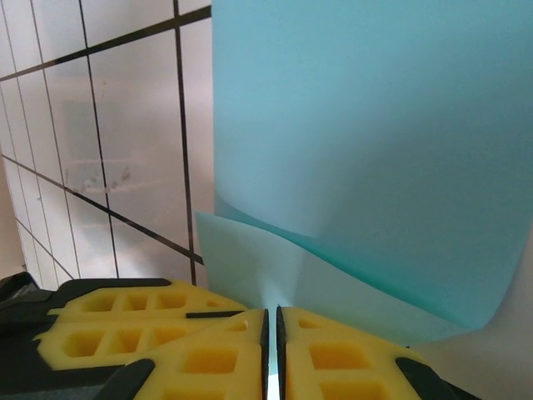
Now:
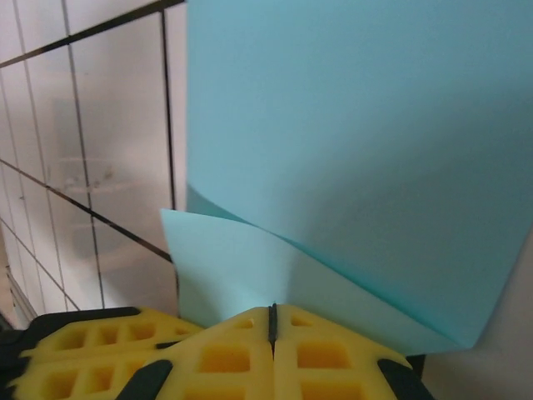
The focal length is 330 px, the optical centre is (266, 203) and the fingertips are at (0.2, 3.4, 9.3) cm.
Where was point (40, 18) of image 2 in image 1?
[59, 31]
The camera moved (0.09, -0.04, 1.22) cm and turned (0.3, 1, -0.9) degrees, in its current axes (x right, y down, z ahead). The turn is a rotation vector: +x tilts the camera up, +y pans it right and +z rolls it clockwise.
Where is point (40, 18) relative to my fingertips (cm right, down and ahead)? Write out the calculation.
Match in image 1: (59, 31)
Lens distortion: small
With the camera's turn undone = (59, 31) rotated by (-0.3, -1, 0.9) degrees = (54, 28)
Shift in x = 54 - 40 = 14 px
Pixels from centre = 54 - 266 = -212 px
Depth = (focal length * move right - pixels from centre * move ahead) / shift = (330 * 0.09 - (-212) * 1.22) / 14 = (29.7 - (-258.64)) / 14 = 288.34 / 14 = 20.6 cm
Right of the camera ~ -14.3 cm
Down from the camera ~ -11.7 cm
Offset = (right, down, depth) - fingertips = (-14.3, -11.7, 20.6) - (0.2, 3.4, 9.3) = (-14.5, -15.1, 11.3) cm
Between the fingers? no
